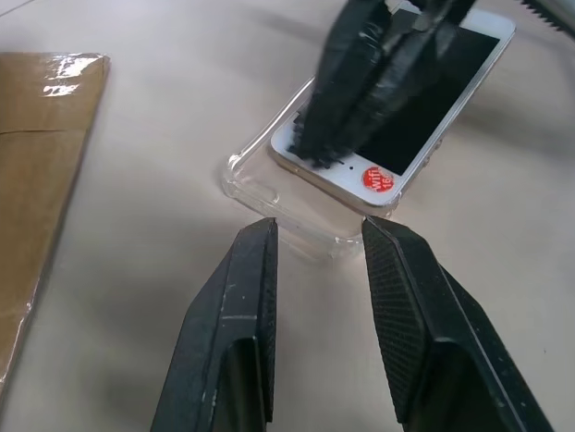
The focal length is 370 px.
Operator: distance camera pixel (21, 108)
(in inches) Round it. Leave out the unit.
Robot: 6
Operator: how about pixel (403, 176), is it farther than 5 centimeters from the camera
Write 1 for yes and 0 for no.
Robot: 1
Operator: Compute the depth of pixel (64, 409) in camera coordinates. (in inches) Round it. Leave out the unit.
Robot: 4
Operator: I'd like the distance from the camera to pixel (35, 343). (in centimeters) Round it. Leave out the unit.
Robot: 11
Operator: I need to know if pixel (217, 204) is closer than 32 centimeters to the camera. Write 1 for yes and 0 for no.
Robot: 1
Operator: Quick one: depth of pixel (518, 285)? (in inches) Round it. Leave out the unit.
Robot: 4
